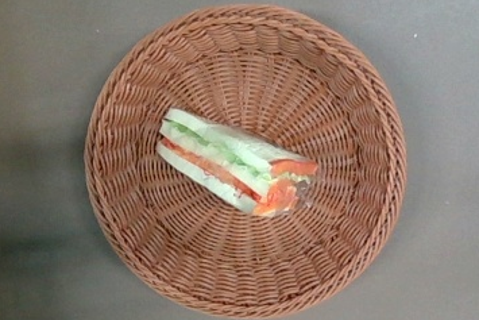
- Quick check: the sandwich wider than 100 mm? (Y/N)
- N
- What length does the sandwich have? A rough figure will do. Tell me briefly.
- It's about 143 mm long.
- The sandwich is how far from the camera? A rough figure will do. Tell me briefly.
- The sandwich sits about 429 mm away.
